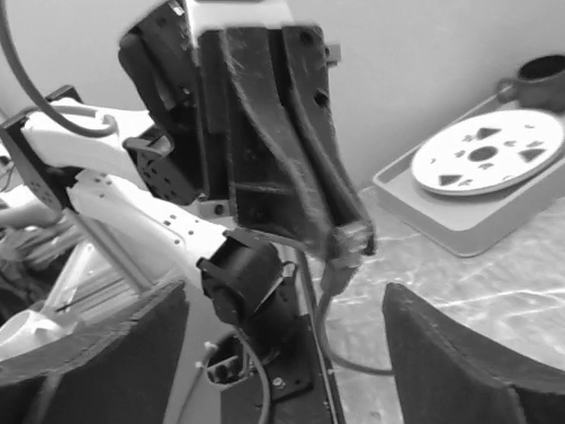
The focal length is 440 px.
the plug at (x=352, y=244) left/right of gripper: Right
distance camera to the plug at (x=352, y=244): 17 cm
